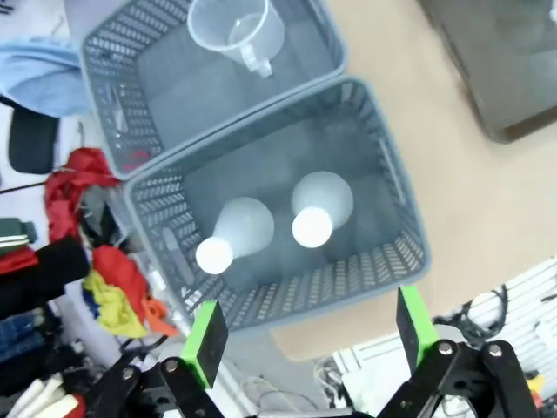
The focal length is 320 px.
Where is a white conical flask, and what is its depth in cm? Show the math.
Location: (244, 228)
Edge pixels: (215, 225), (256, 252)
Size in the image = √((256 - 215)² + (252 - 225)²) = 49 px
Actual size ≈ 6.3 cm
Depth = focal length · actual size / size in the image = 320 · 6.3 / 49 = 41.1 cm
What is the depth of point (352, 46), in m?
0.386
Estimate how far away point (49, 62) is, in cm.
89.5
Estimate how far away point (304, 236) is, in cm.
30.5
